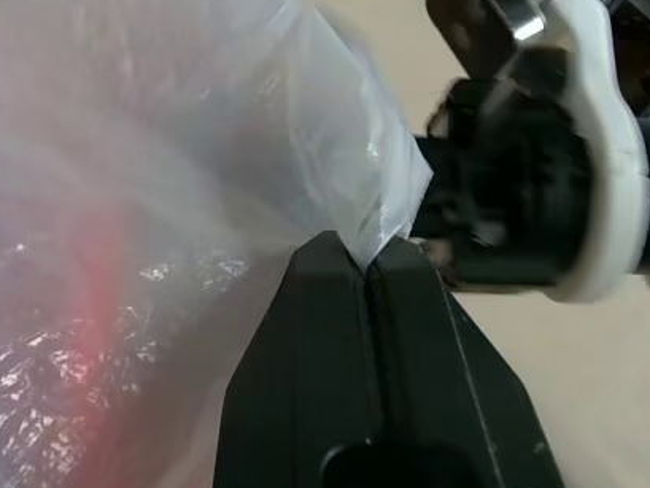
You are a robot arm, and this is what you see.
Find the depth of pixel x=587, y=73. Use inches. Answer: 6.1
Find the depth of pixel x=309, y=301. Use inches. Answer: 2.9
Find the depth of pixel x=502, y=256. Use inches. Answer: 6.7
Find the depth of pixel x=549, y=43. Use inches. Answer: 6.2
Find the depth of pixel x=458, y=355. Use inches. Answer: 2.6
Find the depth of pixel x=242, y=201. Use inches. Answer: 4.1
